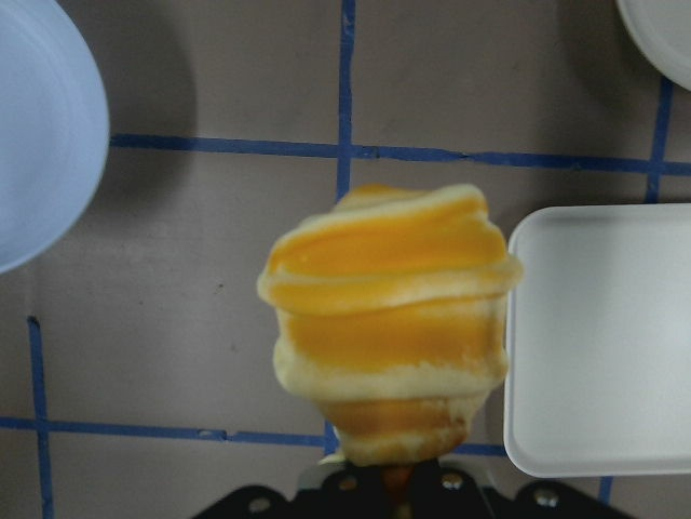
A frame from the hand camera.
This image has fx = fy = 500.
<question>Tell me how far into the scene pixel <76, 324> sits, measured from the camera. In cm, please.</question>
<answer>Approximately 40.9 centimeters</answer>
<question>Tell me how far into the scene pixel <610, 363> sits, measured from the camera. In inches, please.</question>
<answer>Approximately 15.9 inches</answer>
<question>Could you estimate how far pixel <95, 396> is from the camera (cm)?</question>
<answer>Approximately 42.0 centimeters</answer>
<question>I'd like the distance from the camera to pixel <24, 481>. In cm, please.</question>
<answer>Approximately 43.5 centimeters</answer>
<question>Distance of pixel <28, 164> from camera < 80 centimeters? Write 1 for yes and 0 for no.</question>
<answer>1</answer>
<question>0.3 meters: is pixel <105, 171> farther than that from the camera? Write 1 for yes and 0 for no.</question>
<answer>1</answer>
